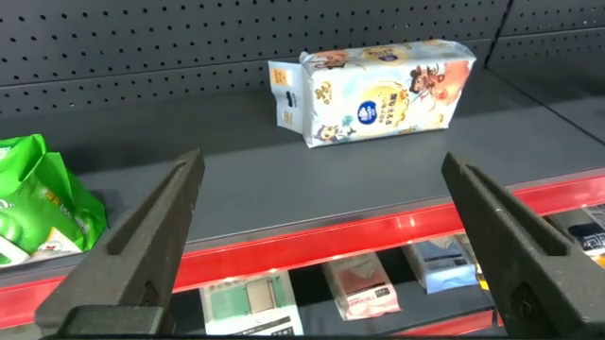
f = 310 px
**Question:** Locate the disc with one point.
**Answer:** The camera can't see the disc from here.

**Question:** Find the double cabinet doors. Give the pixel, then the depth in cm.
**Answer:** I can't find the double cabinet doors in this picture.

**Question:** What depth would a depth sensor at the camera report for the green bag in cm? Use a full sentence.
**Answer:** In this image, the depth of the green bag is roughly 25.9 centimeters.

